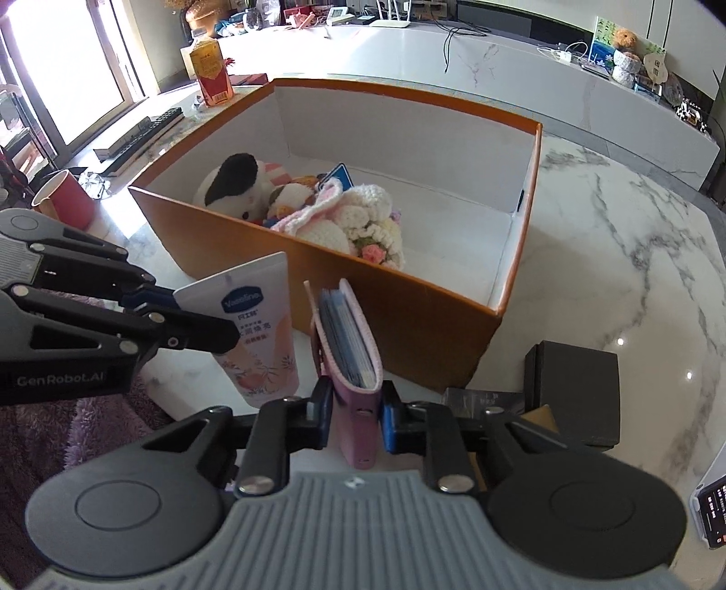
Q: How far into the scene is the surface at (174, 152), counting from the camera, in mm?
A: about 256 mm
Q: what is distance of the surface at (576, 89) to the camera
I need it in mm.
A: about 1074 mm
Q: If I'm looking through this camera, how far away is the surface at (458, 513), in mm?
A: about 47 mm
Q: does the surface at (273, 103) sit closer to the lens than the surface at (223, 165) does
(yes/no)
A: no
